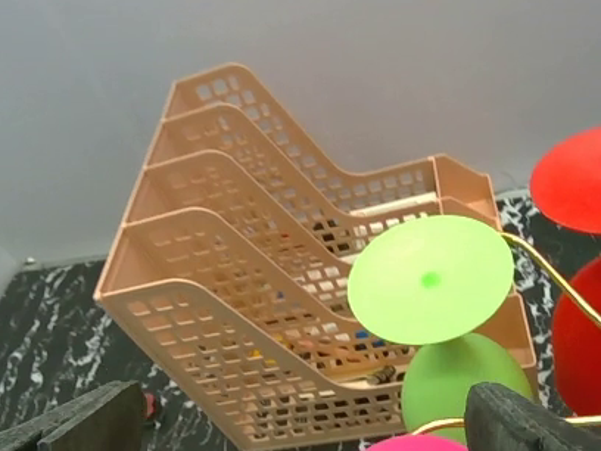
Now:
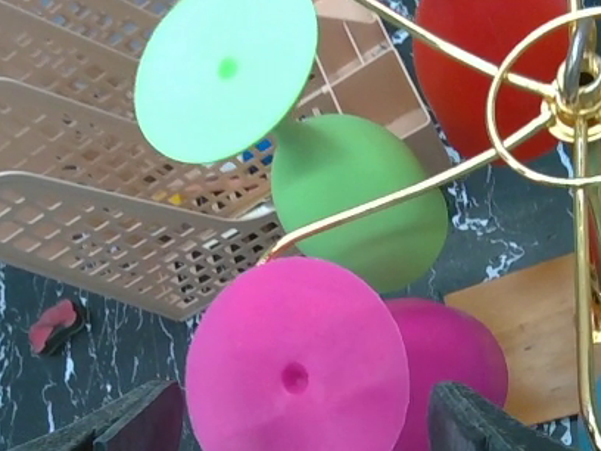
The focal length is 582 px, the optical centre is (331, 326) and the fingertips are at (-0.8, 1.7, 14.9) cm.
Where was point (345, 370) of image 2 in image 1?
out of view
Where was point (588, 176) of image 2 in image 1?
out of view
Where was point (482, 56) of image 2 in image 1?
out of view
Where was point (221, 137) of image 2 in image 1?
[409, 328]
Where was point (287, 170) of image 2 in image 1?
[431, 366]
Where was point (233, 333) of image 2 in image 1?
out of view
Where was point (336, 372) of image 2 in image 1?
out of view
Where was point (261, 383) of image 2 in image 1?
out of view
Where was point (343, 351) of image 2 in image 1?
out of view
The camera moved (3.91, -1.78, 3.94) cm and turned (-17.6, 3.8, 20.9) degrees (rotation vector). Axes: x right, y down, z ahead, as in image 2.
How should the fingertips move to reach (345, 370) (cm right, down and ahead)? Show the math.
Match in image 1: out of view, so can't triangulate
Estimated depth ≈ 16.7 cm
Right of the camera = (x - centre x) · depth / focal length = (345 - 331) · 16.7 / 582 = 0.4 cm
Down from the camera = (y - centre y) · depth / focal length = (370 - 326) · 16.7 / 582 = 1.3 cm
From the fingertips = (right, down, depth) - fingertips = (0.4, 1.3, 16.7) - (-0.8, 1.7, 14.9) = (1.2, -0.4, 1.8) cm
Would closing now pinch that exact spot? maybe
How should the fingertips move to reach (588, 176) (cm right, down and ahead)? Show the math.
Match in image 1: out of view, so can't triangulate
Estimated depth ≈ 16.3 cm
Right of the camera = (x - centre x) · depth / focal length = (588 - 331) · 16.3 / 582 = 7.2 cm
Down from the camera = (y - centre y) · depth / focal length = (176 - 326) · 16.3 / 582 = -4.2 cm
From the fingertips = (right, down, depth) - fingertips = (7.2, -4.2, 16.3) - (-0.8, 1.7, 14.9) = (8.0, -5.9, 1.4) cm
Would closing now pinch that exact spot? no
